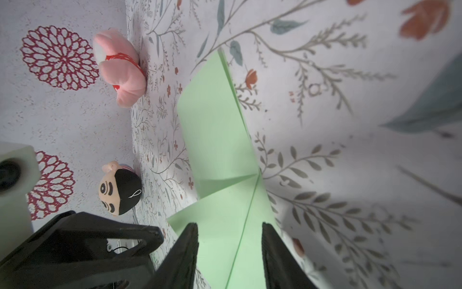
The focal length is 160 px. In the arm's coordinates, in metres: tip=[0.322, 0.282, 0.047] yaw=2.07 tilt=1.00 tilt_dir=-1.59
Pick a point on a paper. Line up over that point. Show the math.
Paper: at (231, 210)
Where the gripper would land: (262, 217)
Gap right in the image ~ -0.030 m
Gap up in the image ~ -0.005 m (measured in the arm's xy plane; from this camera angle, the point appears above the landing spot)
Image right, in the arm's axes = (cos(yaw), sin(yaw)) = (cos(2.07), sin(2.07)) = (-0.479, 0.878)
Image up, in the arm's axes = (-sin(yaw), cos(yaw)) = (-0.878, -0.479)
Move = gap right * image right + gap up * image up = -0.030 * (-0.479, 0.878) + (-0.005) * (-0.878, -0.479) = (0.019, -0.024) m
Goal = tip + move = (0.322, 0.282) + (0.019, -0.024) = (0.341, 0.258) m
Length of the move = sqrt(0.019**2 + (-0.024)**2) = 0.031 m
Lined up to begin with (within 0.02 m)? 0.031 >= 0.02, so no
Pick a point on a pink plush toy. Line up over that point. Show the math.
Pink plush toy: at (116, 55)
Where the gripper would land: (262, 217)
Gap right in the image ~ -0.327 m
Gap up in the image ~ 0.203 m
Image right, in the arm's axes = (cos(yaw), sin(yaw)) = (cos(2.07), sin(2.07)) = (-0.479, 0.878)
Image up, in the arm's axes = (-sin(yaw), cos(yaw)) = (-0.878, -0.479)
Move = gap right * image right + gap up * image up = -0.327 * (-0.479, 0.878) + 0.203 * (-0.878, -0.479) = (-0.022, -0.384) m
Goal = tip + move = (0.322, 0.282) + (-0.022, -0.384) = (0.300, -0.102) m
Length of the move = sqrt((-0.022)**2 + (-0.384)**2) = 0.385 m
Lined up to begin with (within 0.02 m)? 0.385 >= 0.02, so no
